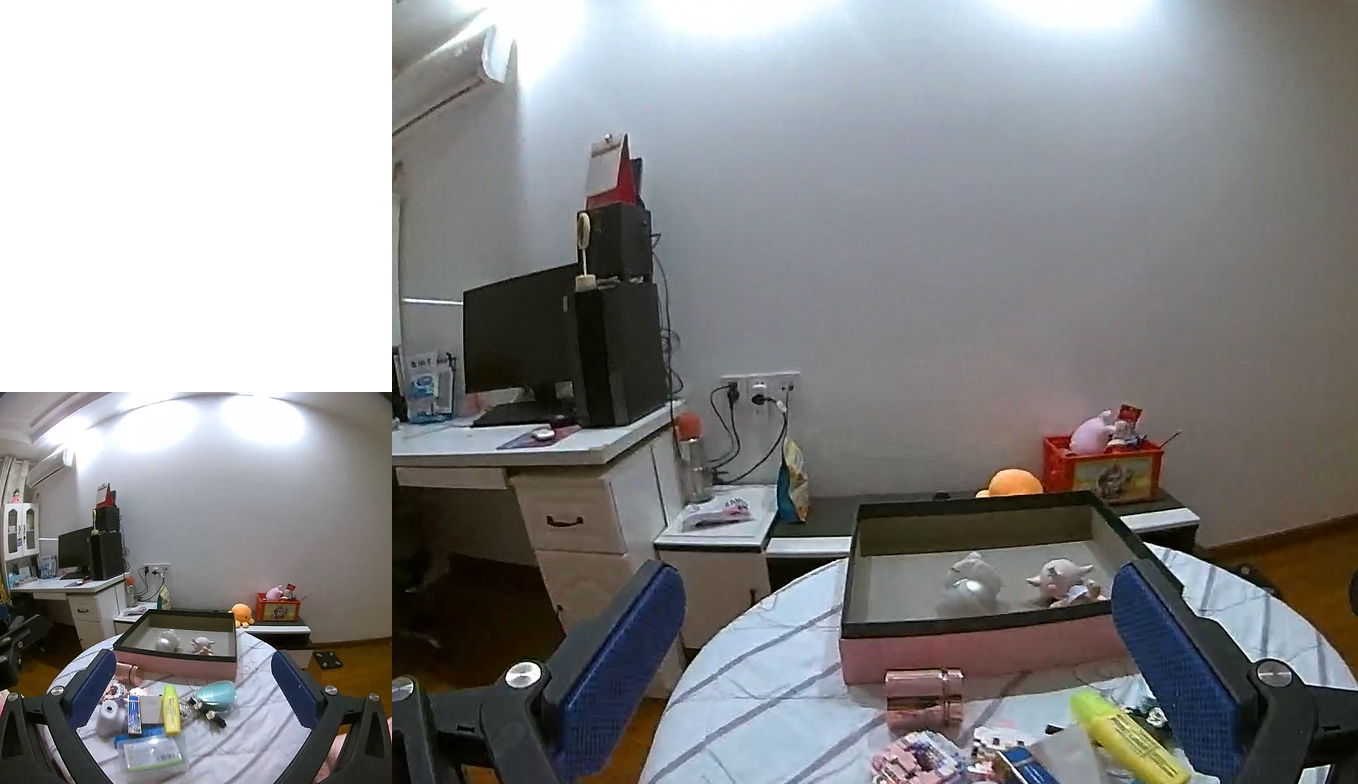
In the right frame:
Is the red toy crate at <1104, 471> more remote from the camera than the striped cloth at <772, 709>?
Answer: yes
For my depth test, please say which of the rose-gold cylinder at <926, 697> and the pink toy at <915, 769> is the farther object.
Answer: The rose-gold cylinder is farther.
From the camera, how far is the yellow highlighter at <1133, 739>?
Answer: 22 cm, roughly.
